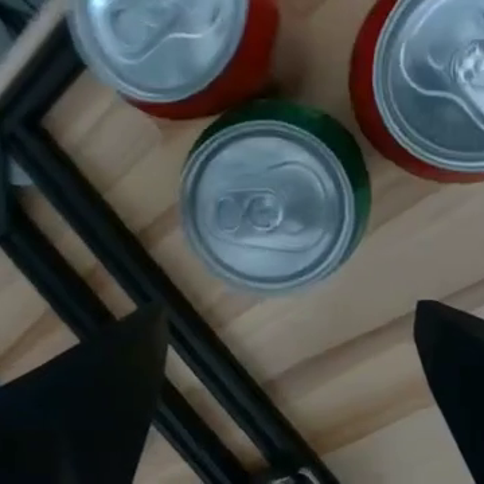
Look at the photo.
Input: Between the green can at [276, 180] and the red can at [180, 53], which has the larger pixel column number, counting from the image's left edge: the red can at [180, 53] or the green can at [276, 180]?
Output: the green can
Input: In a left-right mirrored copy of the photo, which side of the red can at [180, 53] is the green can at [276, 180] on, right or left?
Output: left
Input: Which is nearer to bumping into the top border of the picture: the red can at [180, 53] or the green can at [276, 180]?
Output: the red can
